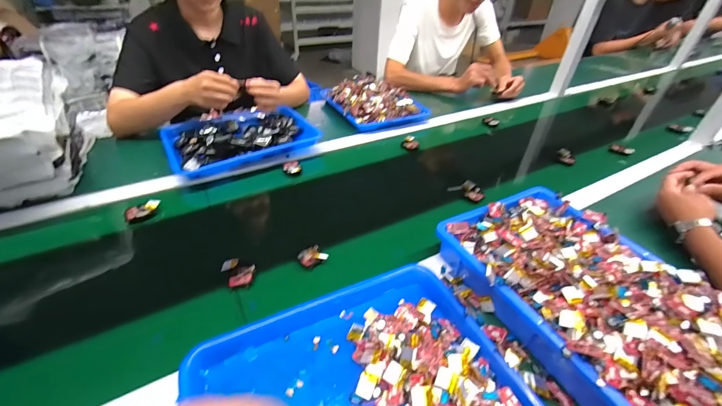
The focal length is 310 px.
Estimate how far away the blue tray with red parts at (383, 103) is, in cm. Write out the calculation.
Opposite edges: (324, 94), (430, 115)
Real size ≈ 33.3 cm
Size in pixels = √((430 - 324)² + (115 - 94)²) = 108 px
Depth = focal length · real size / size in pixels = 310 · 33.3 / 108 = 95.6 cm
